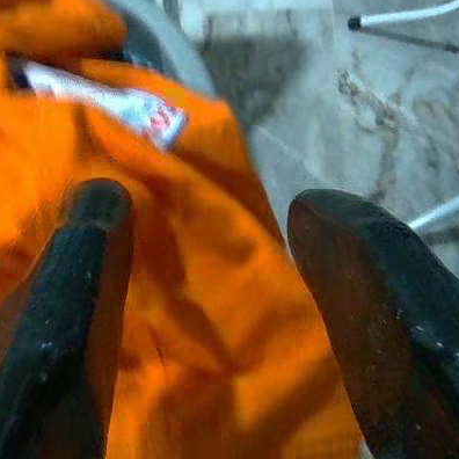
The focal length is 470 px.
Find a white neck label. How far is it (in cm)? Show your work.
Pixel: (121, 101)
Opposite edges: (19, 60), (181, 131)
Size in the image = √((181 − 19)² + (131 − 60)²) = 177 px
True size ≈ 5.4 cm
Depth = focal length × true size ÷ size in the image = 470 × 5.4 ÷ 177 = 14.3 cm
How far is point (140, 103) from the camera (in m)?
0.146
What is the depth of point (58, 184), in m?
0.116
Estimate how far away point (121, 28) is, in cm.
19.2
